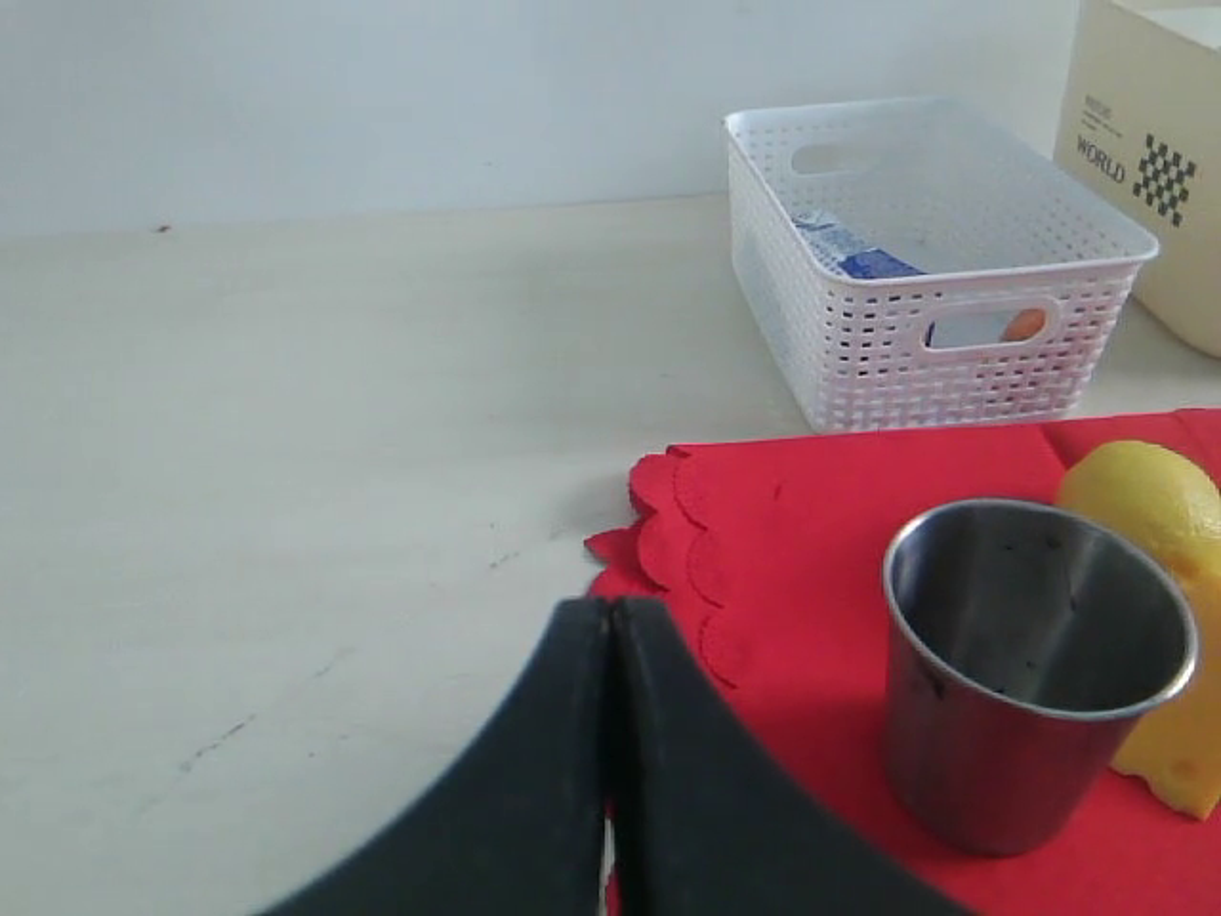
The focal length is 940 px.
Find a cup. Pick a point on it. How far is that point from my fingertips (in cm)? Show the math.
Where the fingertips would meet: at (620, 665), depth: about 12.0 cm
Cup: at (1040, 630), depth: about 29.0 cm
Ahead = object depth - fingertip depth = 29.0 - 12.0 = 17.0 cm
Right of the fingertips: about 13.1 cm
Down from the fingertips: about 3.4 cm
Distance = sqrt(ahead^2 + right^2 + down^2) = sqrt(17.0^2 + 13.1^2 + 3.4^2) = 21.7 cm
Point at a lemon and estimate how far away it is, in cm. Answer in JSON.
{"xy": [1138, 487], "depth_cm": 32.7}
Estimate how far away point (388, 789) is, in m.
0.304
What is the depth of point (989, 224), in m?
0.523
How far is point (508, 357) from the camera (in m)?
0.507
